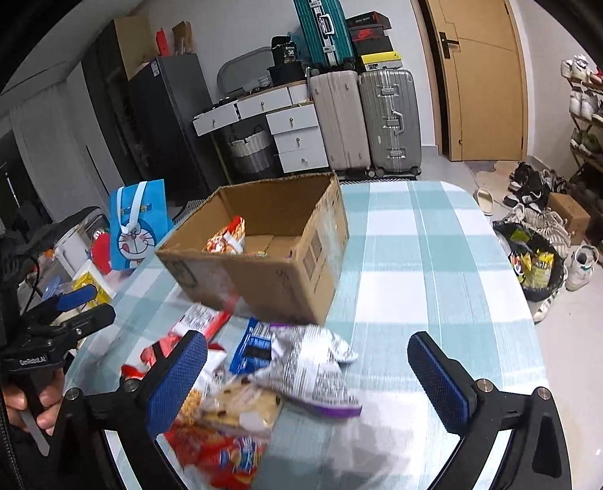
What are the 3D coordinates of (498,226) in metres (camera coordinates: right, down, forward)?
(0.563, -0.067, 0.534)

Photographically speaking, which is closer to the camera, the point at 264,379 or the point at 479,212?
the point at 264,379

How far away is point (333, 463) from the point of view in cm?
13.8

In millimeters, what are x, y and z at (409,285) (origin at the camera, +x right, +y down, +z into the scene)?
(131, 47, 274)

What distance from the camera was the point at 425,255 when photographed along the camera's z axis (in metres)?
0.30

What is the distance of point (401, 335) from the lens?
0.22 m

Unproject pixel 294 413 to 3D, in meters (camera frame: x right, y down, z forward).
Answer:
(-0.007, 0.153, 0.186)

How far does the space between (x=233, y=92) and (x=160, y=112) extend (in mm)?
696

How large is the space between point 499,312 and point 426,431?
0.16m

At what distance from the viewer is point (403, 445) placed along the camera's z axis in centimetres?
13.5

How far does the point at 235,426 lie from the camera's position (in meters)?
0.14

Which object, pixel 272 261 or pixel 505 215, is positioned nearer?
pixel 272 261

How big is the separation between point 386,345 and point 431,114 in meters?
2.20

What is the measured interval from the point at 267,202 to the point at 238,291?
159 millimetres

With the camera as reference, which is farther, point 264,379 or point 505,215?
point 505,215

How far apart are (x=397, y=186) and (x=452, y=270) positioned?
0.27m

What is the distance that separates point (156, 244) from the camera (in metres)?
0.62

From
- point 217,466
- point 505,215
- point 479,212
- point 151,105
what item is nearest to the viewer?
point 217,466

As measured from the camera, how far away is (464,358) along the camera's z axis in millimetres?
178

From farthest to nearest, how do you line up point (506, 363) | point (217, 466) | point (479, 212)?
point (479, 212) → point (506, 363) → point (217, 466)

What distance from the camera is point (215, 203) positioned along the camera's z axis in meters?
0.38

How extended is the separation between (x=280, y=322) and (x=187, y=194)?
92.04 inches

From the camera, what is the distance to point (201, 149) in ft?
6.48
